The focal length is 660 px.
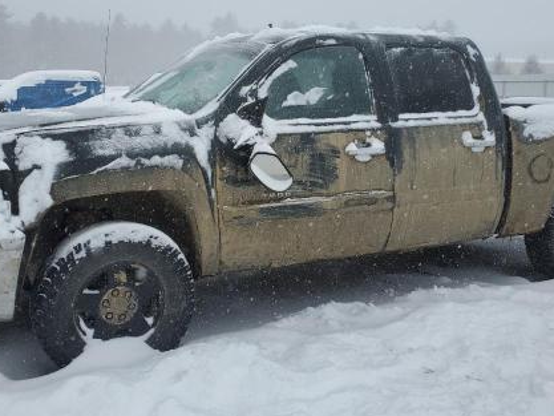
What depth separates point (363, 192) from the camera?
4042mm

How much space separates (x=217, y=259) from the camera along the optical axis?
376cm

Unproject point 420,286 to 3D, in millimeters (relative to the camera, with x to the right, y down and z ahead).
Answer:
(1054, 576, 4892)

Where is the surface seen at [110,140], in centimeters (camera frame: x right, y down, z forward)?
(-88, -36, 345)

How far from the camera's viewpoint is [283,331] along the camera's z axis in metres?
3.90

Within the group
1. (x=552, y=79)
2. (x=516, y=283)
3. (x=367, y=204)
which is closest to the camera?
(x=367, y=204)

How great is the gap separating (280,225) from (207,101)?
84 cm

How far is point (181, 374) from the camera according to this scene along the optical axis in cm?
327

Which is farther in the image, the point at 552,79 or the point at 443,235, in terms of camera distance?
the point at 552,79

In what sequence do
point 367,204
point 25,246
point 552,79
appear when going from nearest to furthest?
point 25,246
point 367,204
point 552,79

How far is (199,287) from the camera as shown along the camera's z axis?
16.3 ft

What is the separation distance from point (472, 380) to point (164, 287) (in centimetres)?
163

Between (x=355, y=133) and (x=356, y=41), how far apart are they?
63 cm

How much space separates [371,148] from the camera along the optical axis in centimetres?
404

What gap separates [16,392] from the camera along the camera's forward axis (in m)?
3.20

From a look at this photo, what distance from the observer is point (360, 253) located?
166 inches

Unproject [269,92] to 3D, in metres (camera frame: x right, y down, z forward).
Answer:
(-0.05, -0.68, 3.87)

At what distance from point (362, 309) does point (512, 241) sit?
270 centimetres

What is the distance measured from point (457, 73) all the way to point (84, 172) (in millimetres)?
2643

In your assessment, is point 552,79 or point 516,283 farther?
point 552,79

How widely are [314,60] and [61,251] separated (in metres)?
1.88

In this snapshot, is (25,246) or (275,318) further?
(275,318)

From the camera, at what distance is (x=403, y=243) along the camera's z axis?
14.3 feet
